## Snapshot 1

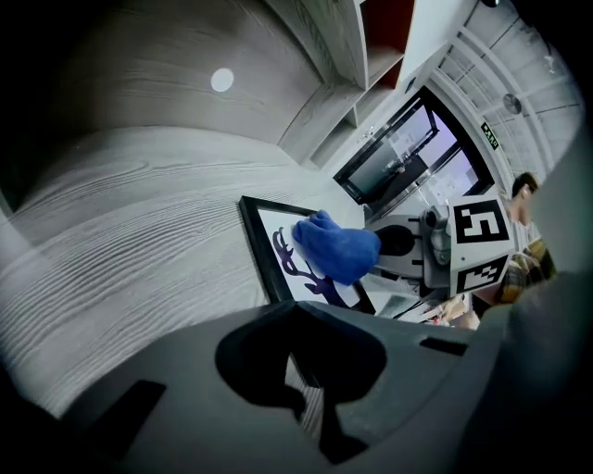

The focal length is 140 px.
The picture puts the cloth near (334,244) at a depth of 15.1 cm.
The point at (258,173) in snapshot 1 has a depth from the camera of 24.0 cm.
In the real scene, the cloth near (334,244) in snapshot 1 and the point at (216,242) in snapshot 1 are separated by 11.8 cm, point to point.
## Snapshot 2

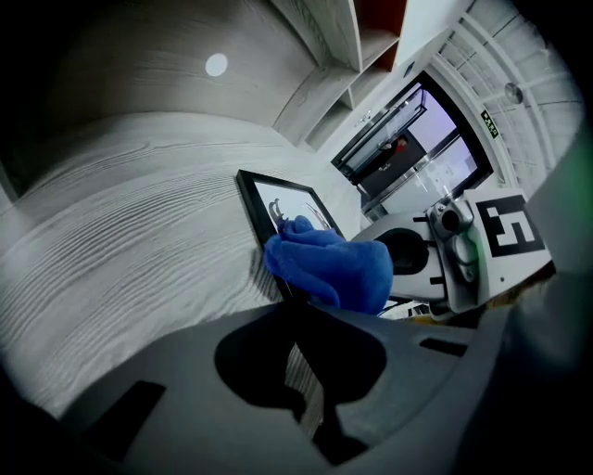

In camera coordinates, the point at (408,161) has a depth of 179.8 cm.
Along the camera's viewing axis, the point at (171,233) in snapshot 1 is 9.1 cm out.
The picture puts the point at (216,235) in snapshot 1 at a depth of 11.9 cm.
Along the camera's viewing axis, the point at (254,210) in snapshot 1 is 15.4 cm out.
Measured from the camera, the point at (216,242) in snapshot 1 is 11.5 cm away.
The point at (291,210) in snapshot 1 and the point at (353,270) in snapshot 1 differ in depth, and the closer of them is the point at (353,270) in snapshot 1.
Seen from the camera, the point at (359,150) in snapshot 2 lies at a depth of 190.7 cm.
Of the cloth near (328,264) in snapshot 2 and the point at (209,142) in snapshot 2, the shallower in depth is the cloth near (328,264) in snapshot 2.
